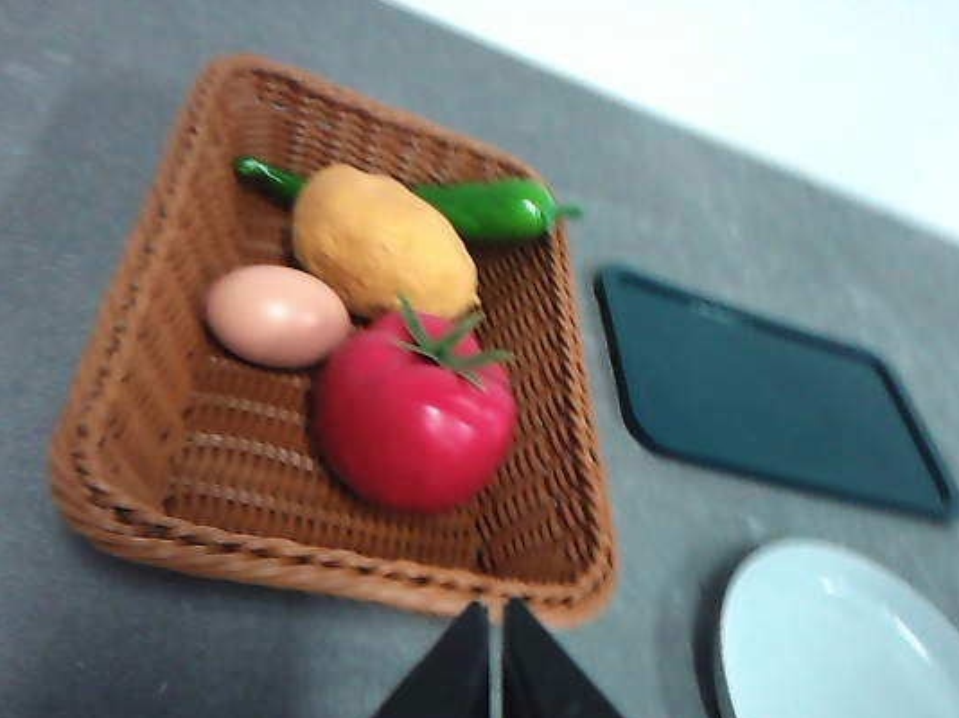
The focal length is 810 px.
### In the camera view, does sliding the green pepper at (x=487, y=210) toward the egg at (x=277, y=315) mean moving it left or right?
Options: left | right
left

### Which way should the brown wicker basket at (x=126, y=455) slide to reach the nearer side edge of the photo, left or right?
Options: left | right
left

